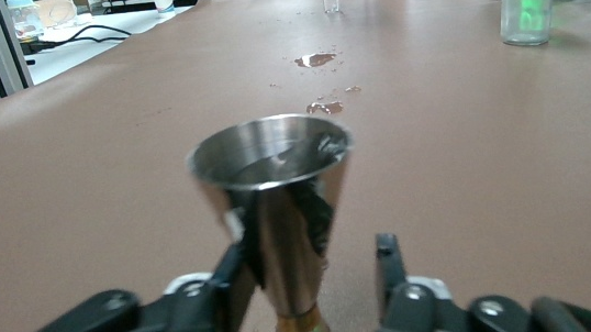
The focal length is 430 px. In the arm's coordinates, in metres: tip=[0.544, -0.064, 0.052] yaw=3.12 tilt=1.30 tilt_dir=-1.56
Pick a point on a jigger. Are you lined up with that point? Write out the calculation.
Jigger: pixel (268, 174)
Going straight down, the gripper lands at: (315, 269)
Error right in the picture ≈ -0.008 m
Error up in the picture ≈ -0.009 m, after correcting for the viewing angle (in raw pixels, the point is above the landing spot)
Picture right, in the arm's axes = (cos(yaw), sin(yaw)) = (cos(3.12), sin(3.12)) = (-1.000, 0.022)
Picture up, in the arm's axes = (-sin(yaw), cos(yaw)) = (-0.022, -1.000)
Move = error right × picture right + error up × picture up = -0.008 × (-1.000, 0.022) + (-0.009) × (-0.022, -1.000) = (0.008, 0.009) m
Target = tip + move = (0.544, -0.064) + (0.008, 0.009) = (0.552, -0.055) m
Distance to move = √(0.008² + 0.009²) = 0.012 m
Lined up (within 0.02 m)? 0.012 < 0.02, so yes
